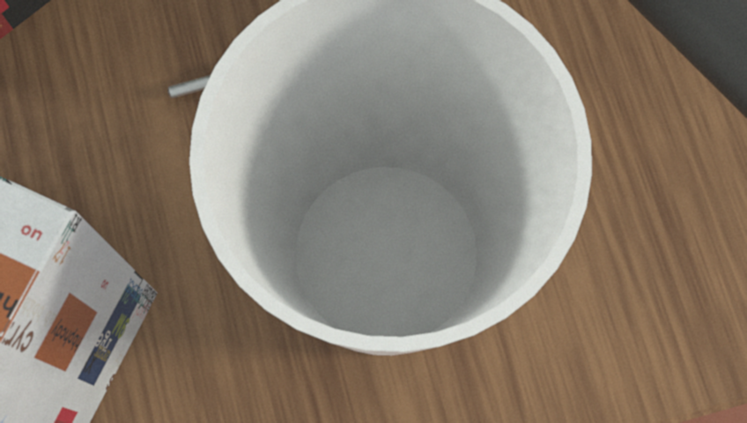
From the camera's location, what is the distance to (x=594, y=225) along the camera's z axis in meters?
0.331

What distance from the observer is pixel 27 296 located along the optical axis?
23.0cm

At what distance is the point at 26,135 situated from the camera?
339 millimetres

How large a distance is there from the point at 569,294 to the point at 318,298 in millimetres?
76

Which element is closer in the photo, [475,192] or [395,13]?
[395,13]

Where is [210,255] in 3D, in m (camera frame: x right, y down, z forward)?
(-0.050, 0.013, 0.328)

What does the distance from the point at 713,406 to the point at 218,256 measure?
16.8 cm

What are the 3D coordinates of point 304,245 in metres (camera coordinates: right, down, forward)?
(-0.021, 0.010, 0.325)

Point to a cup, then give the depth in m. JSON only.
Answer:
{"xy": [390, 167], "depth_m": 0.332}

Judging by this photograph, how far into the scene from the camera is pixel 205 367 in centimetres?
31.9

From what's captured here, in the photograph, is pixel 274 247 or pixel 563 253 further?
pixel 274 247

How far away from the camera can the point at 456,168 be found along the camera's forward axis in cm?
31.4

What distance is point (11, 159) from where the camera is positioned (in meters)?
0.337

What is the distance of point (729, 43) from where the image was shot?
0.892 feet

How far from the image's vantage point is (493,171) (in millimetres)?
293

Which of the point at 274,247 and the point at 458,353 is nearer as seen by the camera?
the point at 274,247

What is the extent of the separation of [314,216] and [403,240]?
2.8 centimetres

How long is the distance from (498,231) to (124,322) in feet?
0.358
